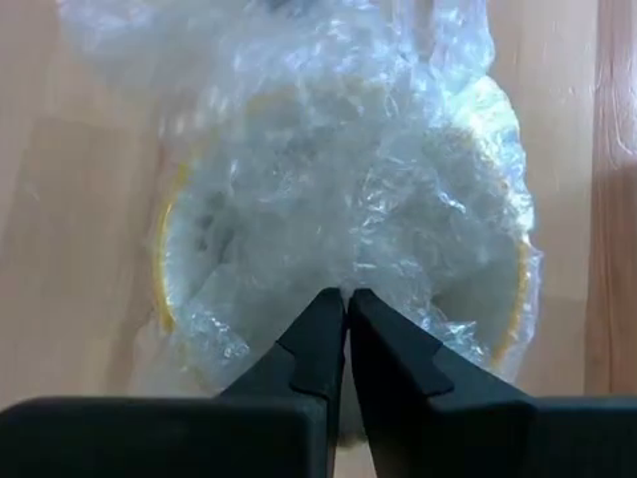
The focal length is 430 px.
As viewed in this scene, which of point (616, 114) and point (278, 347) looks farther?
point (616, 114)

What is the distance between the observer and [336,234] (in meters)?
0.111

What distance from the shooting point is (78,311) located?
6.12 inches

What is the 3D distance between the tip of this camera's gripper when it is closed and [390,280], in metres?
0.012

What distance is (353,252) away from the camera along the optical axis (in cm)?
11.0

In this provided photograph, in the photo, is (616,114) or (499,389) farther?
(616,114)

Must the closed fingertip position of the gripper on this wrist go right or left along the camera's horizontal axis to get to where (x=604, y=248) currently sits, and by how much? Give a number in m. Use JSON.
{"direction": "right", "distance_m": 0.114}

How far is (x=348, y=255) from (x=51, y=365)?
0.119 m

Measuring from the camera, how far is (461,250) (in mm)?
115

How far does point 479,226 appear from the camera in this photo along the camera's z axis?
11.4 cm

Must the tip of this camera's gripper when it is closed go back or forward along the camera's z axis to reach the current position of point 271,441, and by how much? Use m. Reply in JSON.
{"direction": "back", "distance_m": 0.073}

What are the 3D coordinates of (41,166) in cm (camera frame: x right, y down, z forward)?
(-10.3, -2.7, 15.8)

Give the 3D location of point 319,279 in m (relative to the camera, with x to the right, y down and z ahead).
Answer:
(0.000, 0.010, 0.110)

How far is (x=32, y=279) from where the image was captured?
15.4cm

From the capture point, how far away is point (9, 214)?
15.5 centimetres

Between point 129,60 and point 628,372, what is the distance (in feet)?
0.792

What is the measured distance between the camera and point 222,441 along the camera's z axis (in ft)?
0.118

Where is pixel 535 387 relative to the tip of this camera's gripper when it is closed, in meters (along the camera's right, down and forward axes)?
(0.080, 0.042, 0.067)

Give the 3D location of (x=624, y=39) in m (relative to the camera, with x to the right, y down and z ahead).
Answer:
(0.140, -0.092, 0.196)

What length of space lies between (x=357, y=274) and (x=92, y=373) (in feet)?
0.359

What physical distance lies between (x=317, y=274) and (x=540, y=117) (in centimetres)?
13.9

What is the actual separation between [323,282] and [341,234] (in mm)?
13

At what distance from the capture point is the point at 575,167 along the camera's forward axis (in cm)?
18.8

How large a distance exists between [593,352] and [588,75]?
12.2 centimetres

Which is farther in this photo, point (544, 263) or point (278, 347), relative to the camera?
point (544, 263)
